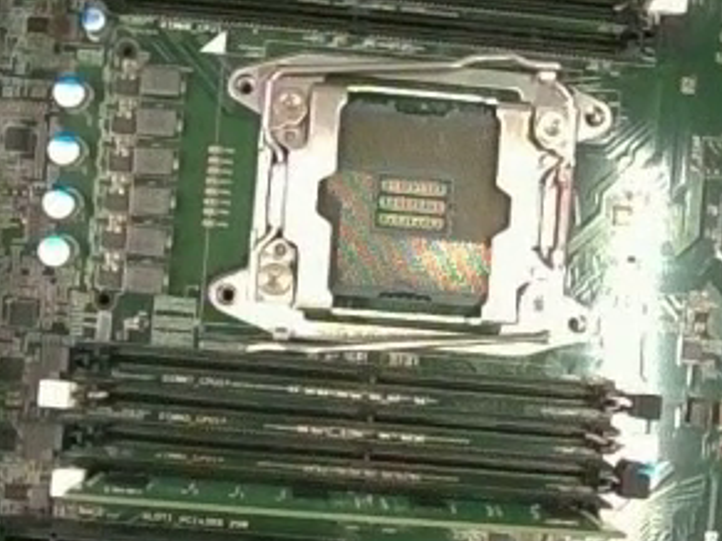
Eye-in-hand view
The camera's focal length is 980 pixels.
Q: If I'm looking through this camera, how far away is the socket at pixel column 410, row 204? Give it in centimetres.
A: 26.5 centimetres
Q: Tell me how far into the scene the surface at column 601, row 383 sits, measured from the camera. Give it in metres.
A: 0.269 metres
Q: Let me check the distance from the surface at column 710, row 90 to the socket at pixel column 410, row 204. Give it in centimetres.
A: 9.0 centimetres
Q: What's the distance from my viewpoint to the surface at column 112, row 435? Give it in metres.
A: 0.259 metres
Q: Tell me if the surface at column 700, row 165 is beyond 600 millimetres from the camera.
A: no
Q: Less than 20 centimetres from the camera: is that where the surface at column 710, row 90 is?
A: no
